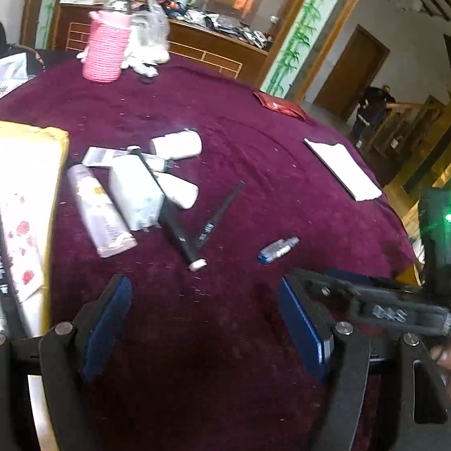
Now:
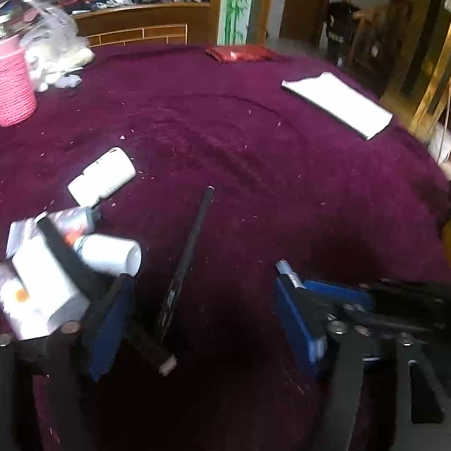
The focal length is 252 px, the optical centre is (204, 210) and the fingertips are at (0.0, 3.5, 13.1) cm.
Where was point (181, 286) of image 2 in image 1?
[213, 227]
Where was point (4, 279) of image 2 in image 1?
[85, 175]
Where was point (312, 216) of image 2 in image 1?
[301, 229]
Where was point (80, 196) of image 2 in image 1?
[159, 149]
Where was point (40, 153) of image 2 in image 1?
[119, 112]
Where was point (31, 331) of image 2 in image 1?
[97, 214]
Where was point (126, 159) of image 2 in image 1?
[197, 141]
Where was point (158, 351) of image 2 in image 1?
[197, 251]
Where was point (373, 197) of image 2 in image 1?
[347, 237]
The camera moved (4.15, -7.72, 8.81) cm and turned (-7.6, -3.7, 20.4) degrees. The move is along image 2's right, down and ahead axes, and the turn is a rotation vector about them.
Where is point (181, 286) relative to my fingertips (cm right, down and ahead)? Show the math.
Same point in image 1: (213, 227)
Lens distortion: small
Without the rotation = (213, 227) rotated by (7.6, 3.7, -20.4) degrees = (229, 187)
Shift in y = 187 - 286 = -99 px
Pixels from centre = 187 - 210 = -23 px
Depth = (focal length * move down - pixels from centre * move ahead) / shift = (252 * (-7.72) - (-23) * 8.81) / (-99) = (-1945.44 - (-202.63)) / (-99) = -1742.81 / (-99) = 17.6 cm
Right of the camera ~ -1.7 cm
Down from the camera ~ 5.6 cm
From the fingertips = (right, down, depth) - fingertips = (-1.7, 5.6, 17.6) - (0.0, 3.5, 13.1) = (-1.7, 2.1, 4.5) cm
Would the fingertips close on that exact spot? no
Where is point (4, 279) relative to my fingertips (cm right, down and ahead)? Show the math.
Same point in image 1: (85, 175)
Lens distortion: too large to triangulate
Estimated depth ~ 14.5 cm
Right of the camera ~ -15.6 cm
Down from the camera ~ 5.4 cm
From the fingertips = (right, down, depth) - fingertips = (-15.6, 5.4, 14.5) - (0.0, 3.5, 13.1) = (-15.6, 1.9, 1.4) cm
Would the fingertips close on that exact spot? no
